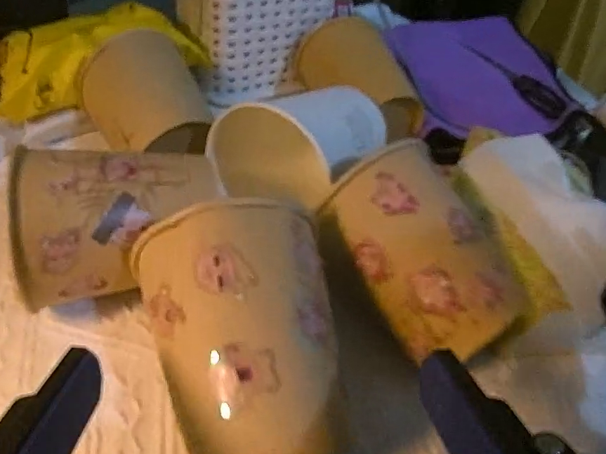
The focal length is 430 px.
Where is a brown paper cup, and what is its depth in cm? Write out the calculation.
Location: (230, 274)
Edges: (160, 355), (331, 317)
Size in pixels = √((331 - 160)² + (355 - 317)²) = 175 px
Physical size ≈ 5.6 cm
Depth = focal length × physical size / size in pixels = 430 × 5.6 / 175 = 13.8 cm
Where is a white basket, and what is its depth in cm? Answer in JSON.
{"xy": [250, 5], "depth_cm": 24.9}
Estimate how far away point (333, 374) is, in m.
0.126
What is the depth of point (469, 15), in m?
0.753
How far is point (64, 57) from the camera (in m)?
0.226
